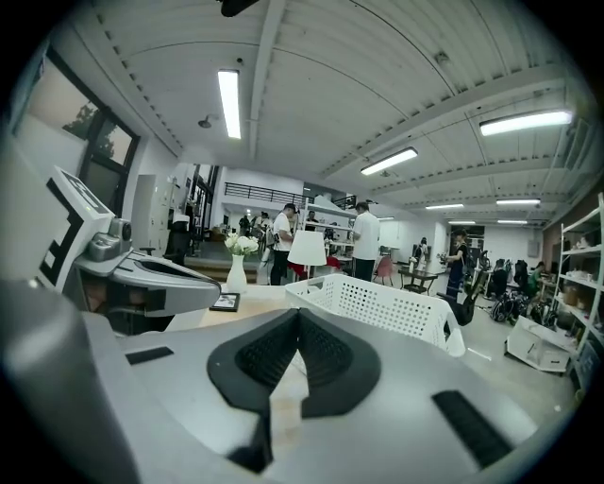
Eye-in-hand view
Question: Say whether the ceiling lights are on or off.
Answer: The ceiling lights are on.

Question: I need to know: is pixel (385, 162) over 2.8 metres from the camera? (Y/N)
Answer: N

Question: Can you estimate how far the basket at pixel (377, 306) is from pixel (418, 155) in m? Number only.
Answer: 3.06

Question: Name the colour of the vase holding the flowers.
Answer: The vase is white.

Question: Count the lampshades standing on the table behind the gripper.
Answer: There is one lampshade on the table.

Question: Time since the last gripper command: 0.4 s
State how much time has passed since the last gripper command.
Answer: It has been 0.4 s since the last gripper command.

